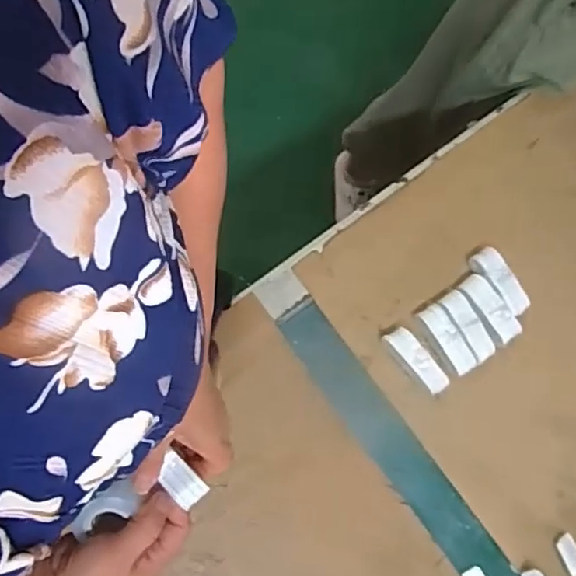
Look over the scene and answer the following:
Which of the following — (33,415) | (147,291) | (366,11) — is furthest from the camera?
(366,11)

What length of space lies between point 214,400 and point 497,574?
0.393 metres

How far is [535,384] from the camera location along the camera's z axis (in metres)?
0.721

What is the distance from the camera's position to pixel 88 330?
220mm

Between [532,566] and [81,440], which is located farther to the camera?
[532,566]

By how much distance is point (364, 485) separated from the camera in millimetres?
641

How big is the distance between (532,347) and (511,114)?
270mm

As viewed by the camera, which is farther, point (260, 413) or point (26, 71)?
point (260, 413)

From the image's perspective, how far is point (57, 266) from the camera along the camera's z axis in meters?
0.196

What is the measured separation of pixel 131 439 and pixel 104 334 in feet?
0.246

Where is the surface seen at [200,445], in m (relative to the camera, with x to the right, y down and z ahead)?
(-0.067, 0.117, 0.442)

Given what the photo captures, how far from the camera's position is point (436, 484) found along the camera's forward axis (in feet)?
2.137

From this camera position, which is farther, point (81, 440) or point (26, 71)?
point (81, 440)

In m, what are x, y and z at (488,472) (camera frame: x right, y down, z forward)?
(0.220, 0.204, 0.699)

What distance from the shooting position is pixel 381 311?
26.31 inches

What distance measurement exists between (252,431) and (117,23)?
0.508 metres

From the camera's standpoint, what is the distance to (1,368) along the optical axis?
0.192 m

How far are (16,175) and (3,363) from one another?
6.6cm

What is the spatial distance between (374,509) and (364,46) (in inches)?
50.12

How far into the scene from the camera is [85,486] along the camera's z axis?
28.0 cm

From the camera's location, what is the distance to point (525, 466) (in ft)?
2.287

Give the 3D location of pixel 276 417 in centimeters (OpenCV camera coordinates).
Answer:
(-1.4, 13.6, 63.4)

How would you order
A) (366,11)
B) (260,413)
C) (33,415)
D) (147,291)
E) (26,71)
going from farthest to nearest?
1. (366,11)
2. (260,413)
3. (147,291)
4. (33,415)
5. (26,71)
